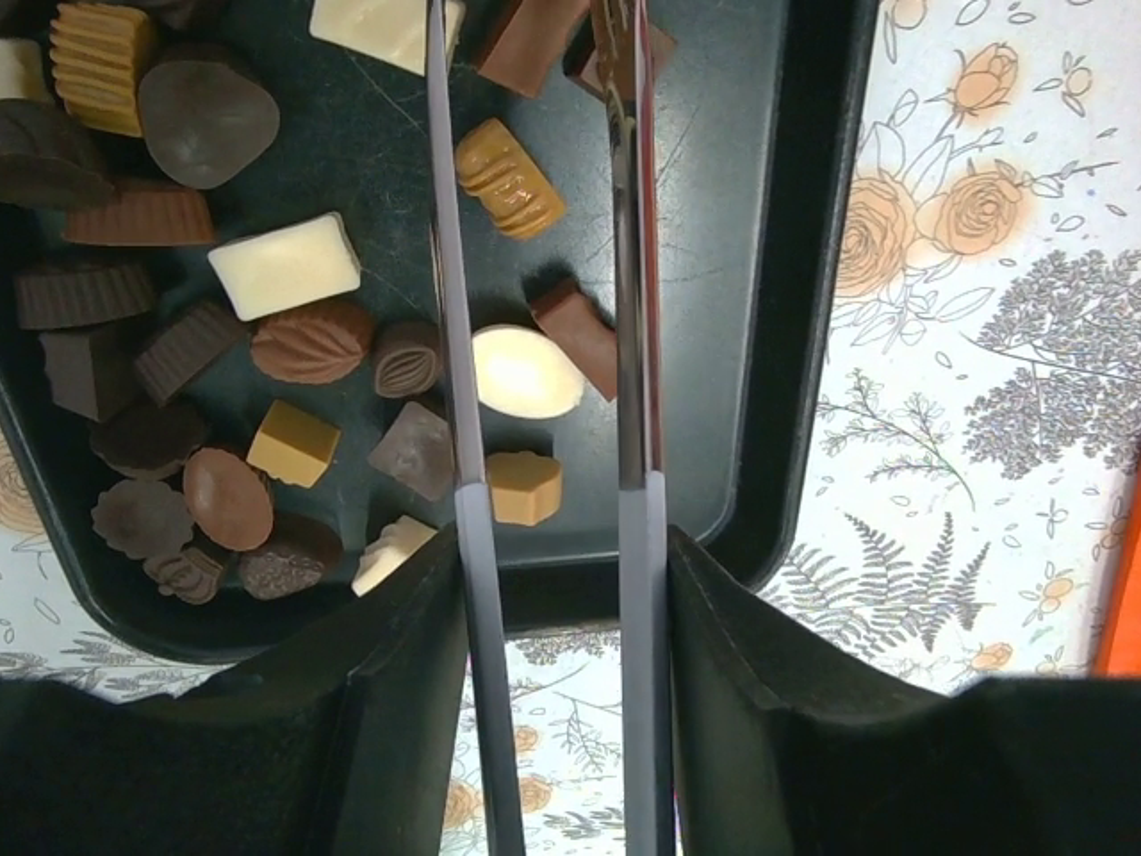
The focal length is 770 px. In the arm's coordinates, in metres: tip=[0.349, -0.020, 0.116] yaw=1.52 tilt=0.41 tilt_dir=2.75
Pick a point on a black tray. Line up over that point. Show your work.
Black tray: at (760, 81)
Spot straight below the gripper: (526, 358)
Offset right in the image ≈ 0.068 m
Offset up in the image ≈ 0.075 m
Image right, in the arm's axes = (cos(yaw), sin(yaw)) = (cos(1.52), sin(1.52)) = (0.051, 0.999)
Image up, in the arm's axes = (-sin(yaw), cos(yaw)) = (-0.999, 0.051)
Move = offset right * image right + offset up * image up = 0.068 * (0.051, 0.999) + 0.075 * (-0.999, 0.051) = (-0.071, 0.072) m
New position = tip + move = (0.349, -0.020) + (-0.071, 0.072) = (0.278, 0.052) m
Length of the move = sqrt((-0.071)^2 + 0.072^2) = 0.101 m
Already lined up (within 0.02 m)? 0.101 >= 0.02, so no
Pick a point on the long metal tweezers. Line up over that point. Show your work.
Long metal tweezers: at (471, 489)
Spot straight below the gripper: (526, 358)
Offset right in the image ≈ -0.018 m
Offset up in the image ≈ 0.019 m, ignoring height (the point only appears below the landing spot because of the viewpoint)
Image right, in the arm's axes = (cos(yaw), sin(yaw)) = (cos(1.52), sin(1.52)) = (0.051, 0.999)
Image up, in the arm's axes = (-sin(yaw), cos(yaw)) = (-0.999, 0.051)
Move = offset right * image right + offset up * image up = -0.018 * (0.051, 0.999) + 0.019 * (-0.999, 0.051) = (-0.020, -0.017) m
New position = tip + move = (0.349, -0.020) + (-0.020, -0.017) = (0.329, -0.037) m
Length of the move = sqrt((-0.020)^2 + (-0.017)^2) = 0.026 m
Already lined up (within 0.02 m)? 0.026 >= 0.02, so no
